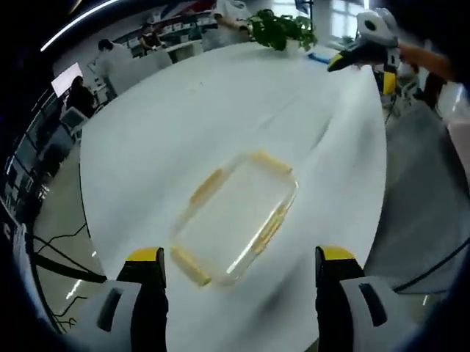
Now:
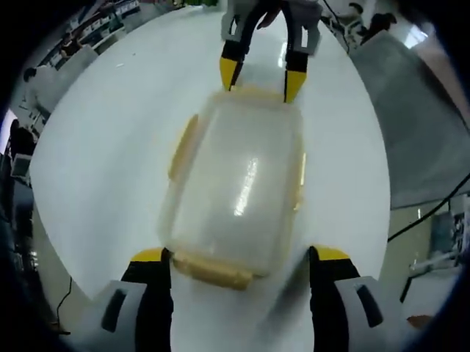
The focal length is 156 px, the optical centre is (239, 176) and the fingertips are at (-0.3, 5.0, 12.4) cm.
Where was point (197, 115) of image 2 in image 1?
[221, 169]
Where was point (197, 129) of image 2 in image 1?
[219, 178]
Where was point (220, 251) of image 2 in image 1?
[201, 258]
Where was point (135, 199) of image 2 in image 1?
[163, 205]
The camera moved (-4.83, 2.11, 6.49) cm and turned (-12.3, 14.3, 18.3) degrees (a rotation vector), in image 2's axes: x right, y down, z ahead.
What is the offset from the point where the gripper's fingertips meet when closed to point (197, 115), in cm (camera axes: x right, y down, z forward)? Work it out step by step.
Same point in image 1: (221, 169)
Lens distortion: too large to triangulate
Depth ~ 16.4 cm
Right of the camera ~ -4.9 cm
Down from the camera ~ -6.9 cm
Offset = (right, down, depth) - fingertips = (-4.9, -6.9, 16.4) - (-0.3, 5.0, 12.4) = (-4.6, -11.9, 4.0) cm
Is that point where the fingertips would close? no
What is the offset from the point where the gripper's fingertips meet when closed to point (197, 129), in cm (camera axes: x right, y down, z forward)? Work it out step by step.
Same point in image 1: (219, 178)
Lens distortion: too large to triangulate
Depth ~ 15.8 cm
Right of the camera ~ -4.6 cm
Down from the camera ~ -5.0 cm
Offset = (right, down, depth) - fingertips = (-4.6, -5.0, 15.8) - (-0.3, 5.0, 12.4) = (-4.3, -10.0, 3.4) cm
Is that point where the fingertips would close? no
